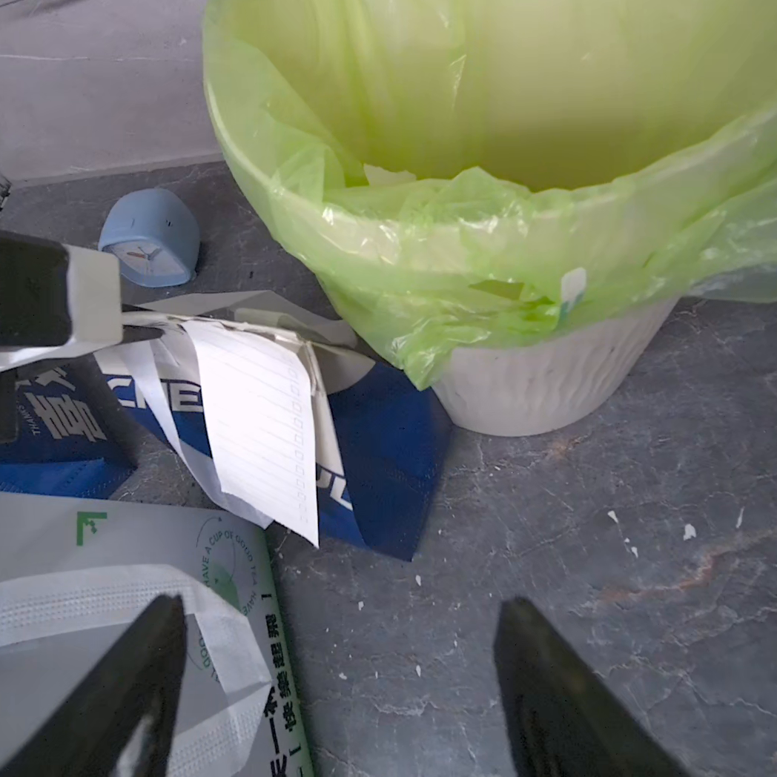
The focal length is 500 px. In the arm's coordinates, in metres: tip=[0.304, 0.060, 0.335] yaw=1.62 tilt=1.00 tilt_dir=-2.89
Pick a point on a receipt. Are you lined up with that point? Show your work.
Receipt: pixel (260, 419)
Where the gripper would land, going straight down: (476, 627)
Offset right in the image ≈ -0.083 m
Offset up in the image ≈ 0.084 m
Image right, in the arm's axes = (cos(yaw), sin(yaw)) = (cos(1.62), sin(1.62)) = (-0.049, 0.999)
Image up, in the arm's axes = (-sin(yaw), cos(yaw)) = (-0.999, -0.049)
Move = offset right × image right + offset up × image up = -0.083 × (-0.049, 0.999) + 0.084 × (-0.999, -0.049) = (-0.080, -0.087) m
Target = tip + move = (0.304, 0.060) + (-0.080, -0.087) = (0.224, -0.027) m
Distance to move = √((-0.080)² + (-0.087)²) = 0.118 m
Lined up (within 0.02 m)? 0.118 ≥ 0.02, so no
